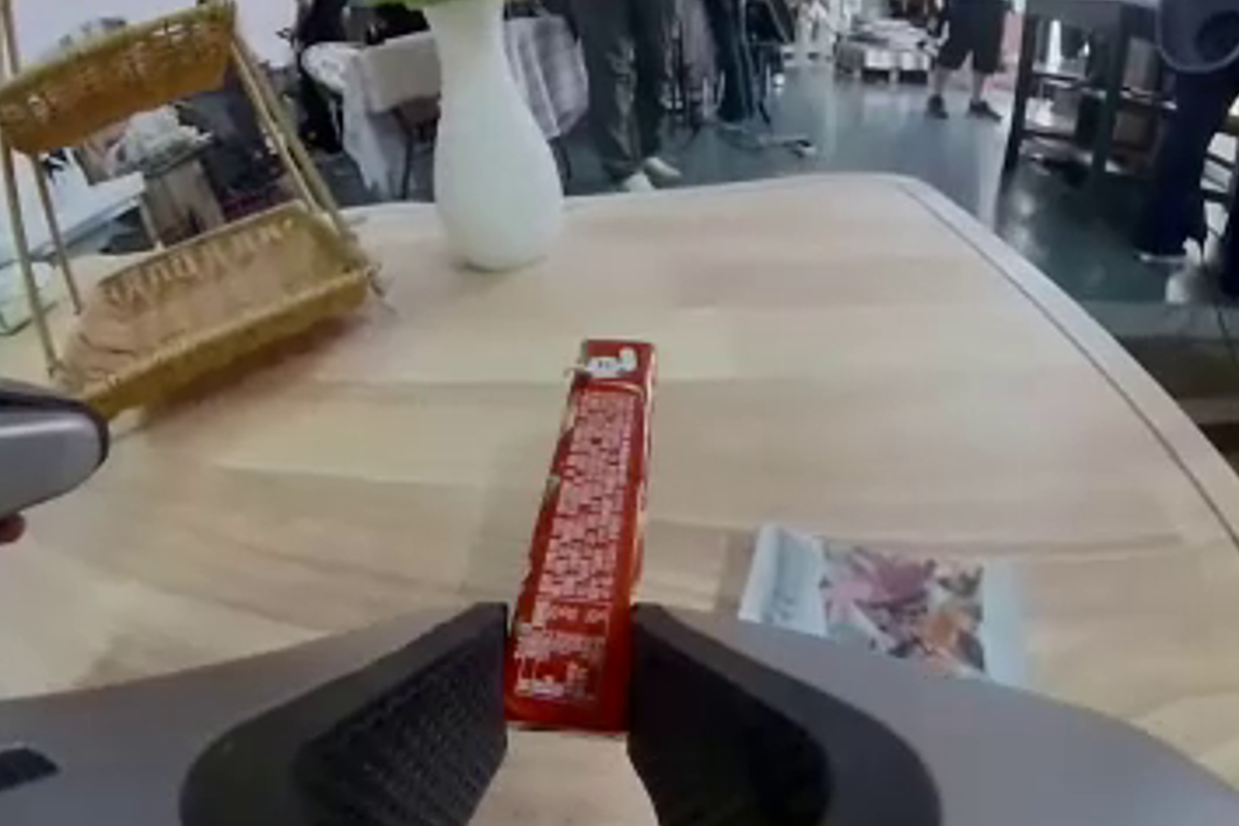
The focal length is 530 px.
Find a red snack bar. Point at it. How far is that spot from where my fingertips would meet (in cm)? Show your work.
Where the fingertips would meet: at (545, 595), depth ≈ 10.7 cm
Red snack bar: at (582, 495), depth ≈ 12.7 cm
Ahead = object depth - fingertip depth = 12.7 - 10.7 = 2.0 cm
Right of the fingertips ≈ 0.8 cm
Down from the fingertips ≈ -1.7 cm
Straight-line distance = sqrt(ahead^2 + right^2 + down^2) = sqrt(2.0^2 + 0.8^2 + (-1.7)^2) = 2.7 cm
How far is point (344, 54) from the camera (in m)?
1.812
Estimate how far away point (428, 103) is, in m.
1.745
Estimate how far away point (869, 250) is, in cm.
37.2
